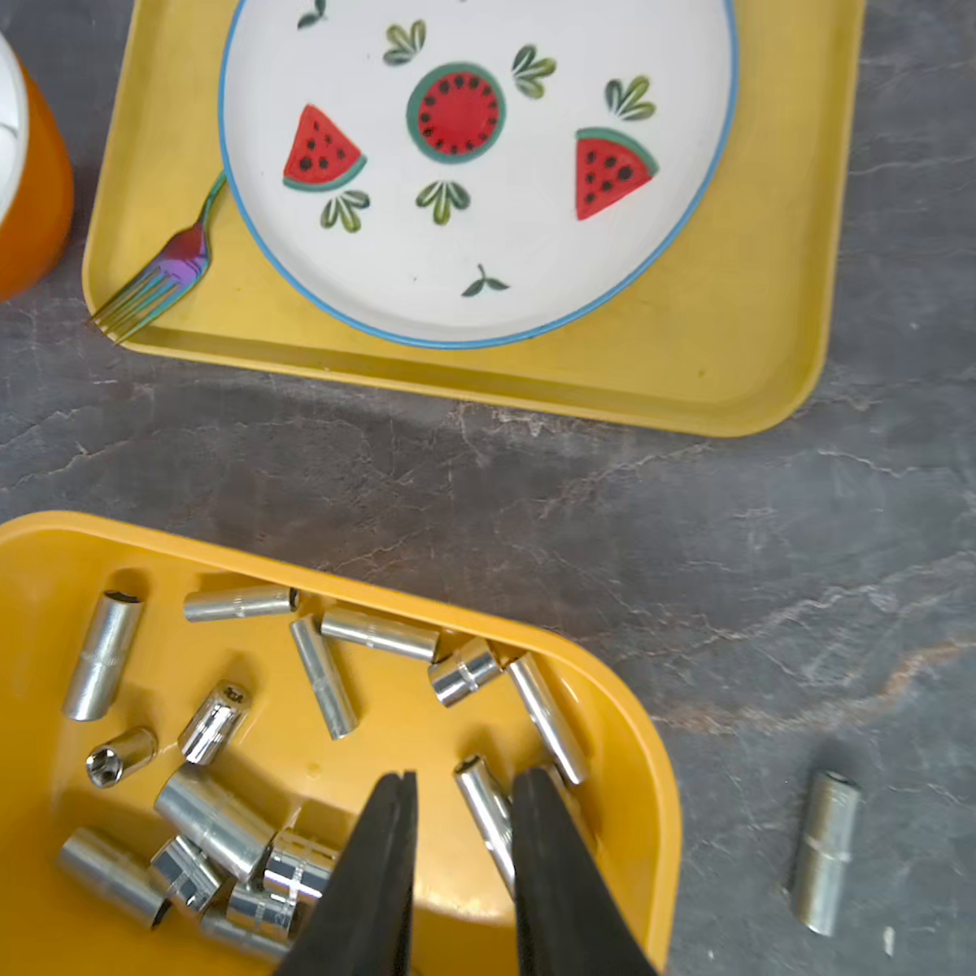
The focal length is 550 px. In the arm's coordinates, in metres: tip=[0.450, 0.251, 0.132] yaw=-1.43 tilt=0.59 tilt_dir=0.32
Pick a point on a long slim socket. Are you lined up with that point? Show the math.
Long slim socket: pixel (319, 662)
Spot straight below the gripper: (500, 668)
Gap right in the picture ≈ -0.072 m
Gap up in the picture ≈ -0.001 m
Picture right, in the arm's axes = (cos(yaw), sin(yaw)) = (cos(-1.43), sin(-1.43)) = (0.140, -0.990)
Picture up, in the arm's axes = (-sin(yaw), cos(yaw)) = (0.990, 0.140)
Move = gap right × picture right + gap up × picture up = -0.072 × (0.140, -0.990) + (-0.001) × (0.990, 0.140) = (-0.011, 0.071) m
Target = tip + move = (0.450, 0.251) + (-0.011, 0.071) = (0.439, 0.322) m
Length of the move = √((-0.011)² + 0.071²) = 0.072 m
Lined up (within 0.02 m)? 0.072 ≥ 0.02, so no
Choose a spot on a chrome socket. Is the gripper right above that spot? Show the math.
Chrome socket: pixel (129, 750)
Spot straight below the gripper: (500, 668)
Gap right in the picture ≈ -0.148 m
Gap up in the picture ≈ -0.035 m
Picture right, in the arm's axes = (cos(yaw), sin(yaw)) = (cos(-1.43), sin(-1.43)) = (0.140, -0.990)
Picture up, in the arm's axes = (-sin(yaw), cos(yaw)) = (0.990, 0.140)
Move = gap right × picture right + gap up × picture up = -0.148 × (0.140, -0.990) + (-0.035) × (0.990, 0.140) = (-0.055, 0.142) m
Target = tip + move = (0.450, 0.251) + (-0.055, 0.142) = (0.395, 0.393) m
Length of the move = √((-0.055)² + 0.142²) = 0.152 m
Lined up (within 0.02 m)? 0.152 ≥ 0.02, so no
